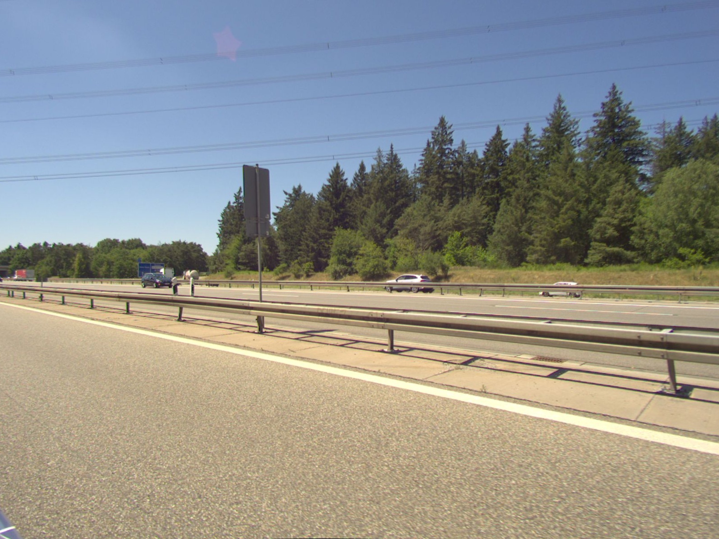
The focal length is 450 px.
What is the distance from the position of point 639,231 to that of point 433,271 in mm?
27606

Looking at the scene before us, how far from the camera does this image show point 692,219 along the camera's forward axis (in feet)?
202

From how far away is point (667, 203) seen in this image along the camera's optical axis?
6025cm

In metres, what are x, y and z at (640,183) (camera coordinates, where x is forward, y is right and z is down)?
(81.30, 48.17, -14.44)

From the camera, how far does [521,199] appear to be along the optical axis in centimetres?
7967

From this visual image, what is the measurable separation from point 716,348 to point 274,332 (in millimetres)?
8184

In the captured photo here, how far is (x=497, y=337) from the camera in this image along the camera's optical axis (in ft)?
21.8

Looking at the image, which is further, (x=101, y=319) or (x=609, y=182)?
(x=609, y=182)

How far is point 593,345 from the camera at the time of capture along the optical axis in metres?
5.84

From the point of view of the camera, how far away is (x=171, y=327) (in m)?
12.0

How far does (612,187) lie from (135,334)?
251 ft

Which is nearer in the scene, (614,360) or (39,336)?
(614,360)

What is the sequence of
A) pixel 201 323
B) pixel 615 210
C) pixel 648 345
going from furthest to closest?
pixel 615 210 > pixel 201 323 > pixel 648 345

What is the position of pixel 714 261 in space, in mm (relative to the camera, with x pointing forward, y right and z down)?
(57089, 42200, -974)

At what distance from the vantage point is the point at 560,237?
7121 centimetres

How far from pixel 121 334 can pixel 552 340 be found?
967cm

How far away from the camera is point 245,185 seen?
34.6 ft

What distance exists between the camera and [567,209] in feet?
233

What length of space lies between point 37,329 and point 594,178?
7808 cm

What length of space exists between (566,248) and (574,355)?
67347 mm

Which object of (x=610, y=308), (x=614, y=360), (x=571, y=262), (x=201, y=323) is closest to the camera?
(x=614, y=360)

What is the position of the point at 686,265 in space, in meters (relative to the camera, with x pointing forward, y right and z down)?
(57.59, 39.38, -0.52)

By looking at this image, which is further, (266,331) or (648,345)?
(266,331)
